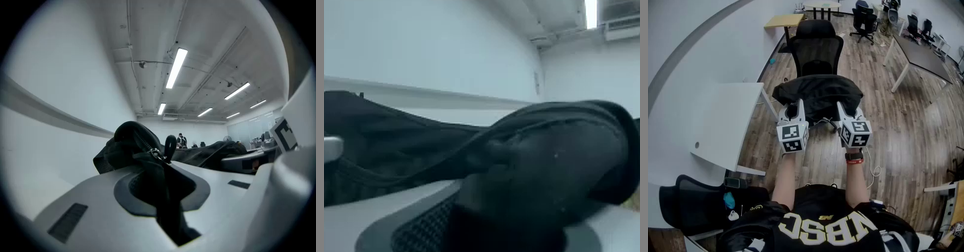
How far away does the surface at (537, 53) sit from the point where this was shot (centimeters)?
Close to 416 cm.
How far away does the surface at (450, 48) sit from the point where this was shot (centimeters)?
Close to 167 cm.
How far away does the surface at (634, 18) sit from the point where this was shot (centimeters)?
Close to 268 cm.
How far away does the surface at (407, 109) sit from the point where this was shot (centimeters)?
Close to 139 cm.
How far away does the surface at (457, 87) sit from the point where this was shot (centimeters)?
Close to 175 cm.
